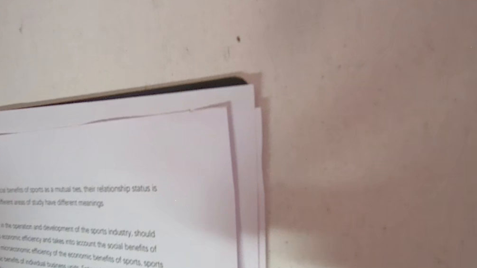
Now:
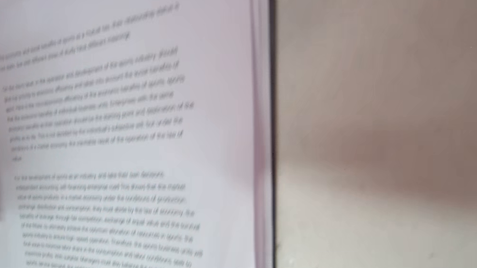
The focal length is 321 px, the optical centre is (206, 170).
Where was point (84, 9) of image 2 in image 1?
[54, 165]
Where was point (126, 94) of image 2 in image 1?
[99, 264]
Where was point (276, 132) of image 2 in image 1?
out of view
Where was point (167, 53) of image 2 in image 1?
[143, 233]
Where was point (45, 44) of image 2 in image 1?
[13, 190]
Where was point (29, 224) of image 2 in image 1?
out of view
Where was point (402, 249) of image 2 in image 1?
out of view
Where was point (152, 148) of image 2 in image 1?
out of view
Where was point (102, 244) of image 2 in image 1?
out of view
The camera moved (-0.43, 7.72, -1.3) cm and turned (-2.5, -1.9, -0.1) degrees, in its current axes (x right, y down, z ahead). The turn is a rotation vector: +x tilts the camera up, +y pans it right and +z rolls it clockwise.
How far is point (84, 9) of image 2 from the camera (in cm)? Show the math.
Same point in image 1: (54, 165)
Lens distortion: small, but non-square pixels can throw off triangulation
Estimated depth ≈ 18.5 cm
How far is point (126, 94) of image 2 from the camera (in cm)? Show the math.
Same point in image 1: (99, 264)
Lens distortion: small, but non-square pixels can throw off triangulation
Estimated depth ≈ 17.9 cm
